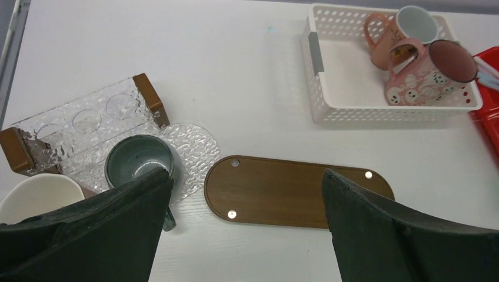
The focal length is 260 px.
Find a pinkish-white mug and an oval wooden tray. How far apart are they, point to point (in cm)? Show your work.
Pinkish-white mug: at (441, 70), depth: about 39.5 cm
Oval wooden tray: at (259, 187), depth: about 38.8 cm
Offset across the image: about 33.8 cm
Depth offset = 39.5 - 38.8 = 0.7 cm
Total distance = sqrt(offset across the image^2 + depth offset^2) = sqrt(33.8^2 + 0.7^2) = 33.8 cm
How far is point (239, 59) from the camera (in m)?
0.49
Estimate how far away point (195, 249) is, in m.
0.37
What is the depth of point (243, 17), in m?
0.52
